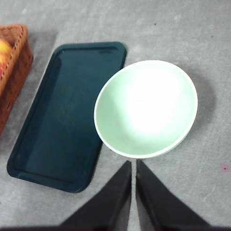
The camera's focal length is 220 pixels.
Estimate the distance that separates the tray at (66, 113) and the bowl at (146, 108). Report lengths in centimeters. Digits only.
14.1
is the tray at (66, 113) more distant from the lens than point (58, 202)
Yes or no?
yes
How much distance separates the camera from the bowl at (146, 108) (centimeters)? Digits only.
33.8
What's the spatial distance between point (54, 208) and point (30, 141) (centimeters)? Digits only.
12.6
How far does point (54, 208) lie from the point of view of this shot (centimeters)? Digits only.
32.9
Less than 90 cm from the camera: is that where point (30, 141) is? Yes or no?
yes
